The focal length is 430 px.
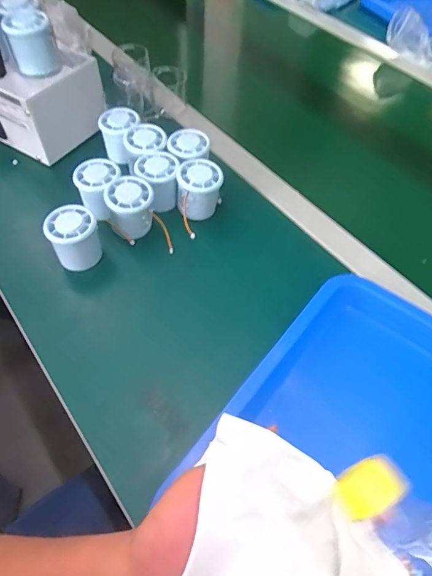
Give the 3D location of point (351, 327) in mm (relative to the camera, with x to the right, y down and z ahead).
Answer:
(146, 43, 466)

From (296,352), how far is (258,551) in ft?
0.63

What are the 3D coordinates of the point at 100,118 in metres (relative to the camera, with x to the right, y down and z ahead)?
(-0.162, -0.238, 0.608)

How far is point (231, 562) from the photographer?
0.28m

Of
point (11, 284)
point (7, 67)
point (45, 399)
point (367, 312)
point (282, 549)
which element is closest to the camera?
point (282, 549)

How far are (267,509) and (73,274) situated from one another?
34.9 cm

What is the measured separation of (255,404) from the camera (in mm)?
400

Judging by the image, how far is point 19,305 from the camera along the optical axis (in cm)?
52.7

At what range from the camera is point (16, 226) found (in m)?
0.58

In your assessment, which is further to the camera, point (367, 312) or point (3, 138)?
point (3, 138)

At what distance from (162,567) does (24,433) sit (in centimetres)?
106.7

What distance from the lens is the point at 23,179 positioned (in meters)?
0.65

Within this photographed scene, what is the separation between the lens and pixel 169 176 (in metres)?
0.54

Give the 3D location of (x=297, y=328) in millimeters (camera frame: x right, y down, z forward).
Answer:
(83, 42, 440)

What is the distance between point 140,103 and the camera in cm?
66.9

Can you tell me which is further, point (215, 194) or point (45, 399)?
point (45, 399)

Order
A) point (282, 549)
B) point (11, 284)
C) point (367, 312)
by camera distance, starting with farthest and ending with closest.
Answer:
1. point (11, 284)
2. point (367, 312)
3. point (282, 549)

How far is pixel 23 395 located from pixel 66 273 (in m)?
0.78

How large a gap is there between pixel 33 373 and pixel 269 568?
1008 mm

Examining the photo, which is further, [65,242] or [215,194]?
[215,194]

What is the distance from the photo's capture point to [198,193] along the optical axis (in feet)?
1.75

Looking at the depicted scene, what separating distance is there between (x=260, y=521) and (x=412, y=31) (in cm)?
88.4

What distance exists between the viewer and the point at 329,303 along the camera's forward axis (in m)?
0.46
